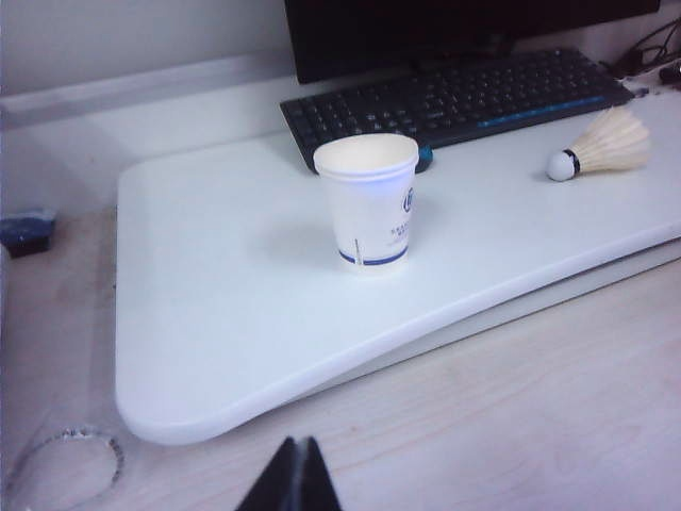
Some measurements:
the depth at the cup?
A) 12.8 in B) 7.0 in C) 2.1 in D) 3.8 in

A)

Looking at the picture, what's the actual width of the cup?
A) 10.9 in B) 1.1 in C) 5.1 in D) 2.4 in

D)

Whats the length of the cup
A) 17.9 in B) 8.2 in C) 3.8 in D) 39.0 in

C)

Tell me the distance from the camera to the badminton.
A) 18.0 in B) 6.4 in C) 10.7 in

A)

